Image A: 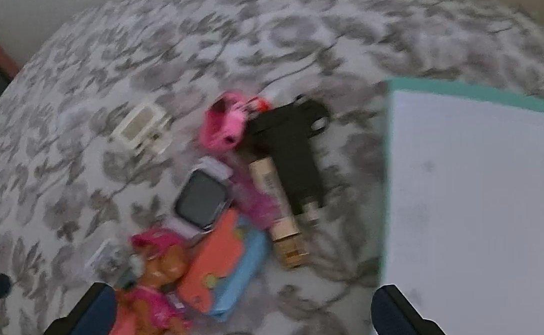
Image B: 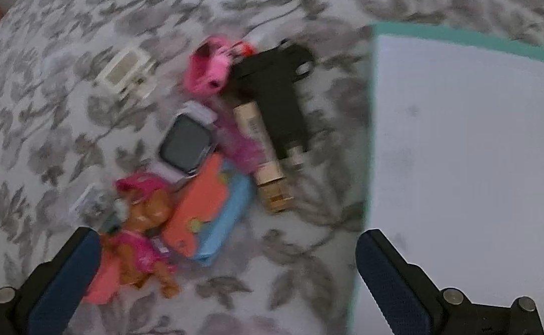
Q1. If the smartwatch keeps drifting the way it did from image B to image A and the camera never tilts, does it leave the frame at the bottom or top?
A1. Bottom.

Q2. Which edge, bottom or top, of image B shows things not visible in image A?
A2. Bottom.

